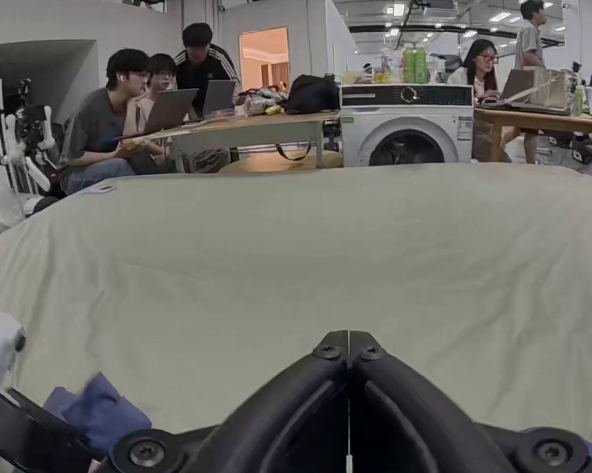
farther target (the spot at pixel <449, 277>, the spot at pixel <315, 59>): The spot at pixel <315, 59>.
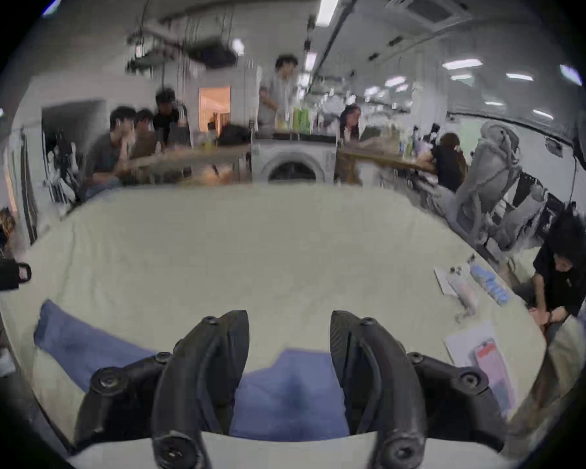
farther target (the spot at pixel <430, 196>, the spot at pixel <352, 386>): The spot at pixel <430, 196>.
